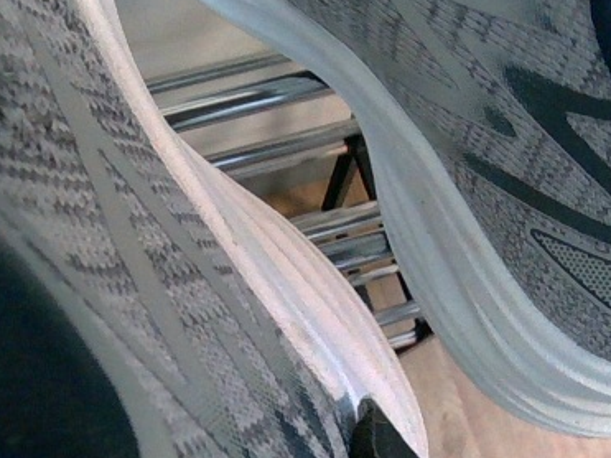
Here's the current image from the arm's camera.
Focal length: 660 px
What's the depth to the point at (246,336)? (in meters) About 0.079 meters
does the camera sit more than 0.1 meters from the point at (162,455)
True or false? False
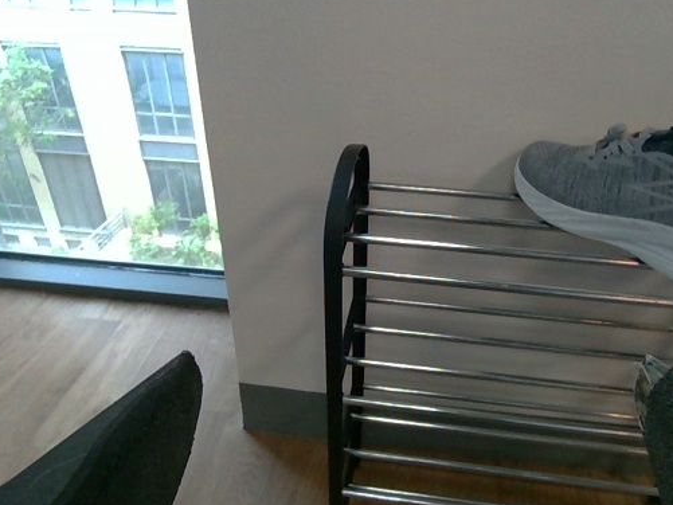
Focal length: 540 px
What's the depth to the point at (288,249)? (in meters) About 0.649 meters
does the camera sit more than 2 meters from the point at (206,341)
True or false? False
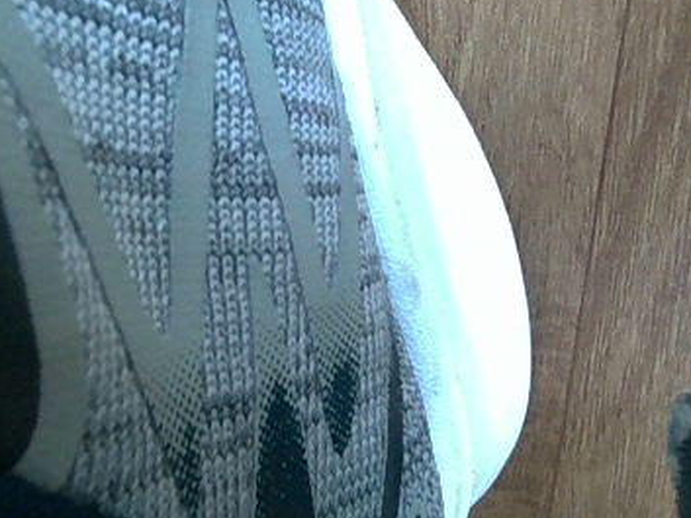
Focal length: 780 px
What's the depth to the point at (372,341)? (in meters) About 0.082 meters
does the camera sit more than 0.3 meters from the point at (660,157)
True or false? False
